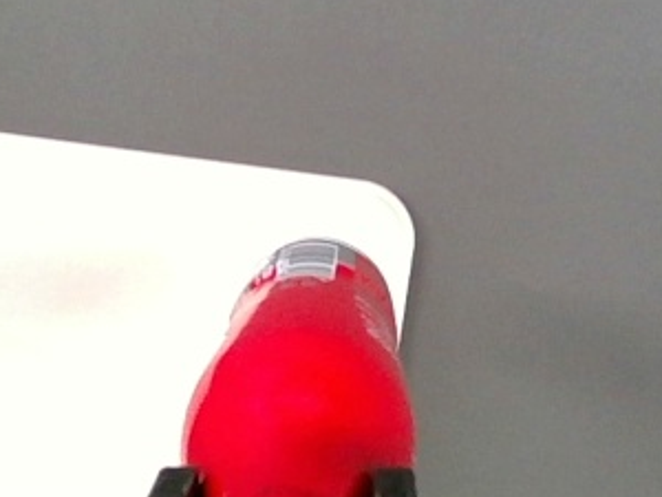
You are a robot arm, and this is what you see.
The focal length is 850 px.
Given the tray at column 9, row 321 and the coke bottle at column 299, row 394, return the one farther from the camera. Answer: The tray.
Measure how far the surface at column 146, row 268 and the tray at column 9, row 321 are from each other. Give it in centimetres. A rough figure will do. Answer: 10 centimeters.
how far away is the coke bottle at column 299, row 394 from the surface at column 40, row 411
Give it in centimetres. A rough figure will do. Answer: 44 centimeters.
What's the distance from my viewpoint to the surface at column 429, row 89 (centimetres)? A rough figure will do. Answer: 49 centimeters.
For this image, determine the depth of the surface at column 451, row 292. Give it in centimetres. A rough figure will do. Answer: 52 centimeters.
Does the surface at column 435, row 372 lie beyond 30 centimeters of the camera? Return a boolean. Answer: True
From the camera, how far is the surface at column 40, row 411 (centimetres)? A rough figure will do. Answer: 55 centimeters.
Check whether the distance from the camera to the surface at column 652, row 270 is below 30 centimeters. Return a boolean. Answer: False
